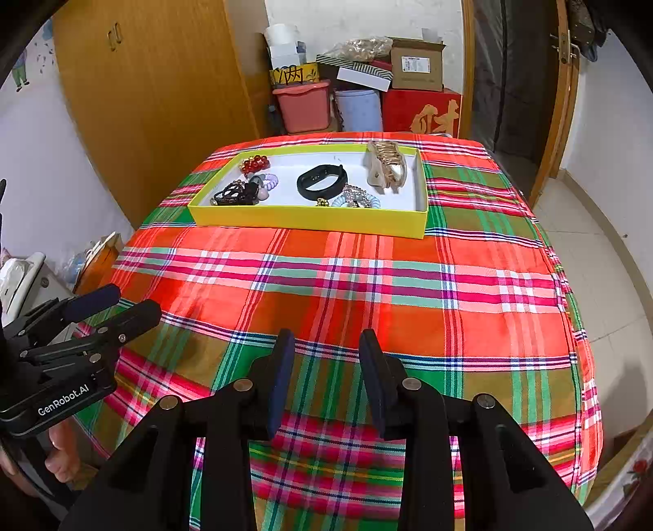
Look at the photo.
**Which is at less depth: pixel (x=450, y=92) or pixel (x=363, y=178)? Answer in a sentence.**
Measured from the camera, the closer of pixel (x=450, y=92) and pixel (x=363, y=178) is pixel (x=363, y=178).

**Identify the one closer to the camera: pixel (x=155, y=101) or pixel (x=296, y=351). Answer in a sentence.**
Between pixel (x=155, y=101) and pixel (x=296, y=351), the one that comes first in depth is pixel (x=296, y=351).

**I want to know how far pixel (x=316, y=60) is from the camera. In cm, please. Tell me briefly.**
The image puts pixel (x=316, y=60) at a depth of 74.3 centimeters.

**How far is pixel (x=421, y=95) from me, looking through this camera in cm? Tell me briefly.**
Pixel (x=421, y=95) appears at a camera distance of 85.5 centimeters.

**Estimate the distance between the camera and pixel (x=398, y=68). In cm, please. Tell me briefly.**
In camera coordinates, pixel (x=398, y=68) has a depth of 77.2 centimeters.

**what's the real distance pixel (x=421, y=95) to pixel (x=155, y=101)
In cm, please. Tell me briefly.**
From pixel (x=421, y=95) to pixel (x=155, y=101) it is 107.3 centimeters.

